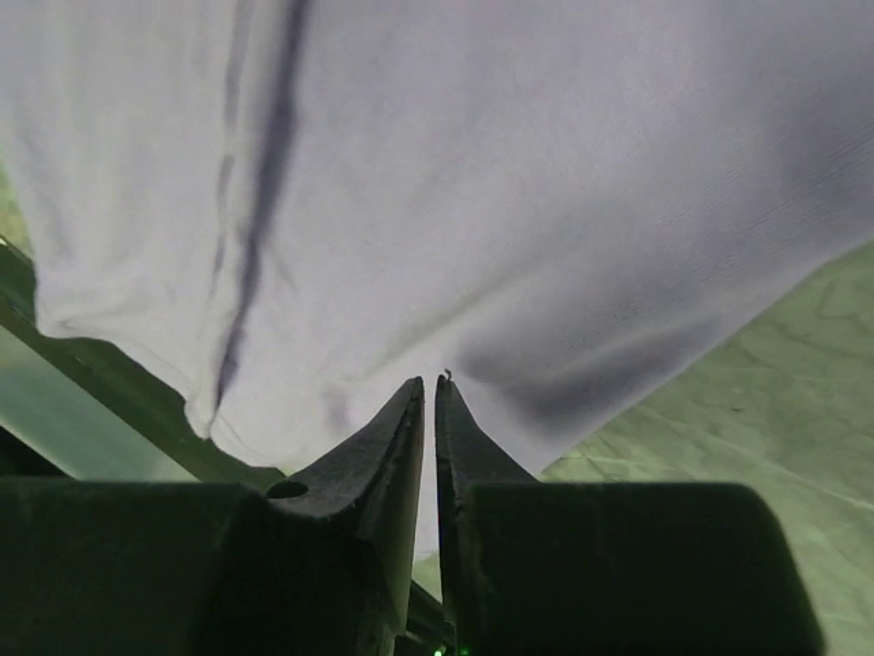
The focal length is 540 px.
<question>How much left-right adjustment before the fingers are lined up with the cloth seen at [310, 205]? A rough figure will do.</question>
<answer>It comes to 33 millimetres to the left.</answer>
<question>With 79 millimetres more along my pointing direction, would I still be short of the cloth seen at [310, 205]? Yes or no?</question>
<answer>no</answer>
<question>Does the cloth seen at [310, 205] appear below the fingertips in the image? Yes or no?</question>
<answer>No.</answer>
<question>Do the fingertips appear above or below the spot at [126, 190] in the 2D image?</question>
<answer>In the 2D image, the fingertips are below the spot at [126, 190].</answer>
